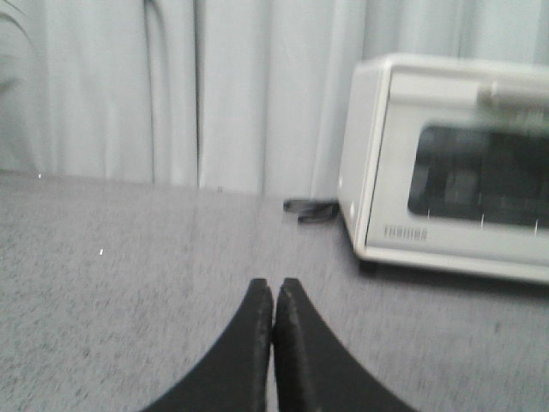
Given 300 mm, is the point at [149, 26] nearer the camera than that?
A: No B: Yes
A
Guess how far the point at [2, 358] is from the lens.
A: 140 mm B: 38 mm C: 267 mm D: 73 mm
C
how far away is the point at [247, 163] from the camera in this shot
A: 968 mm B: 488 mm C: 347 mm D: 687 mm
D
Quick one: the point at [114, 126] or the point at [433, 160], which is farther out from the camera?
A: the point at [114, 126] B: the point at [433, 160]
A
